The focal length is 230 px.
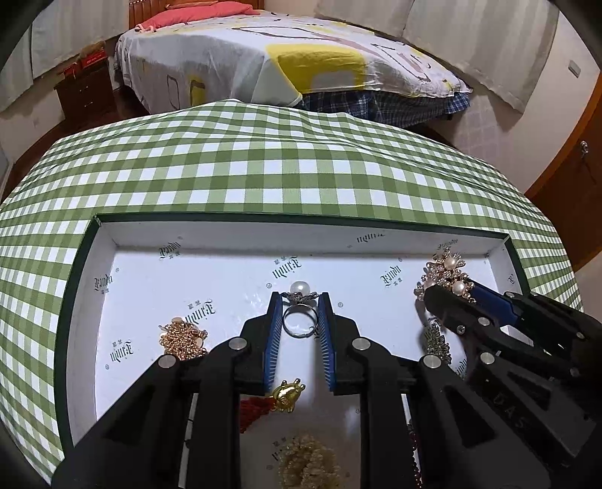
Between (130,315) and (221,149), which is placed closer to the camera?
(130,315)

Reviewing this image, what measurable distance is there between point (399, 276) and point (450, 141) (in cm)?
162.0

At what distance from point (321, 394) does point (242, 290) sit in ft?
0.244

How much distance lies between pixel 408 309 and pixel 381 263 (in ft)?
0.122

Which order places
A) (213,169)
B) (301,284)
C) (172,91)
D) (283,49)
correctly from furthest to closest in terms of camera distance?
(172,91) > (283,49) > (213,169) > (301,284)

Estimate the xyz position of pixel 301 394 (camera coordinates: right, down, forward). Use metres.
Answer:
(0.000, 0.080, 0.104)

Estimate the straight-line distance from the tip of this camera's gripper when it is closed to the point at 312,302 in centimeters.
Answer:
0.7

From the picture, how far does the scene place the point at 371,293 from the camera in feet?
0.462

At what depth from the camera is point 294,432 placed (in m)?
0.092

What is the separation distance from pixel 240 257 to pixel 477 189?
29.3 cm

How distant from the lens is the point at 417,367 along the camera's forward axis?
6.6 cm

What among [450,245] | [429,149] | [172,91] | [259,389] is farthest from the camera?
[172,91]

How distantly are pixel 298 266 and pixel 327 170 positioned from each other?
8.8 centimetres

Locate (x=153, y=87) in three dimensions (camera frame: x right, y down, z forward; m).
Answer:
(-0.543, -0.576, 0.579)

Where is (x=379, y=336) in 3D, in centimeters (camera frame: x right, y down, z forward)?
(4.7, 5.7, 12.6)

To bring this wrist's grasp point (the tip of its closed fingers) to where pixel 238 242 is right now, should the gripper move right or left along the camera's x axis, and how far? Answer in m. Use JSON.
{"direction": "left", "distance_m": 0.036}

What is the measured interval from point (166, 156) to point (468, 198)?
12.61 inches

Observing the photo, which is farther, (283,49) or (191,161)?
(283,49)

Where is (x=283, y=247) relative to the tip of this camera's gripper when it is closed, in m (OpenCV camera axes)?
(-0.010, -0.032, 0.010)

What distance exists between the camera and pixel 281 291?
133 mm

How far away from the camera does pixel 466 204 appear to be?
0.679 feet

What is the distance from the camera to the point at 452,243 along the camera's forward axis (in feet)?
0.502

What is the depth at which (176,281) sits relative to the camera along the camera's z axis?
0.125 m

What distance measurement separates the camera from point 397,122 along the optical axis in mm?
638

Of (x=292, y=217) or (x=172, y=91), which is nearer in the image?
(x=292, y=217)

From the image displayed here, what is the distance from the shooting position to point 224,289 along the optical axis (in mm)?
128

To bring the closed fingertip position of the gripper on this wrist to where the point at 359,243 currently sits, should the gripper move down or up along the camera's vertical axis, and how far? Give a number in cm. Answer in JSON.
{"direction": "up", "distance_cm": 3.4}
